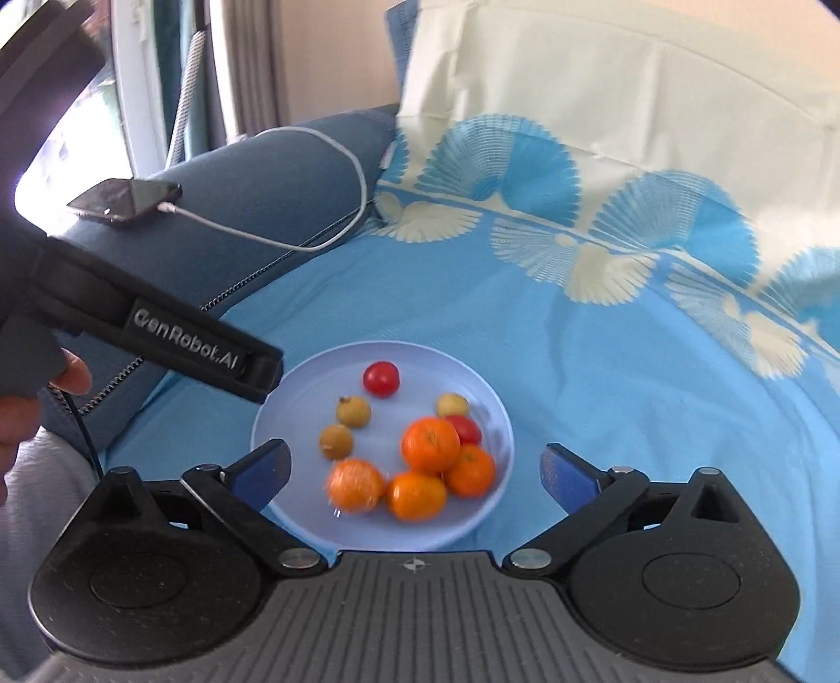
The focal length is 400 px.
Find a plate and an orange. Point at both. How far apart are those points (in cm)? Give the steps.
Plate: at (298, 409), depth ~ 31.3 cm
Orange: at (430, 446), depth ~ 24.7 cm
Offset in the image plane ~ 10.6 cm
Depth offset = 31.3 - 24.7 = 6.6 cm
Distance = sqrt(offset in the image plane**2 + depth offset**2) = sqrt(10.6**2 + 6.6**2) = 12.5 cm
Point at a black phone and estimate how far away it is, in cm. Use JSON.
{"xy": [118, 200], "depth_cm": 29.1}
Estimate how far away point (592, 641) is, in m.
0.037
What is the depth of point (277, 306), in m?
0.427
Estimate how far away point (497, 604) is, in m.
0.047
